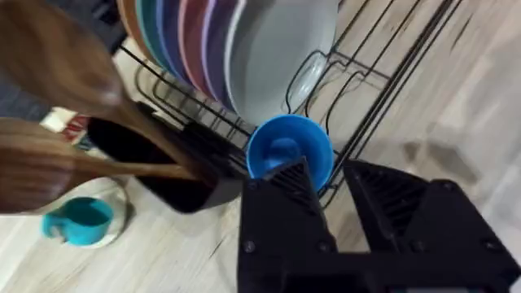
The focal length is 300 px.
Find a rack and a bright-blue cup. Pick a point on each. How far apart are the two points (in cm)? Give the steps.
Rack: at (369, 72), depth ~ 37.8 cm
Bright-blue cup: at (290, 137), depth ~ 30.3 cm
Difference in the image plane ~ 13.9 cm
Depth difference = 37.8 - 30.3 = 7.5 cm
Distance = sqrt(difference in the image plane**2 + depth difference**2) = sqrt(13.9**2 + 7.5**2) = 15.8 cm
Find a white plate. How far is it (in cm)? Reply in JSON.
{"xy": [281, 28], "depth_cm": 31.2}
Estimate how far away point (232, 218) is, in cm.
38.2
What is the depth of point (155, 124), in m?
0.284
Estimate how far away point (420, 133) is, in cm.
35.5
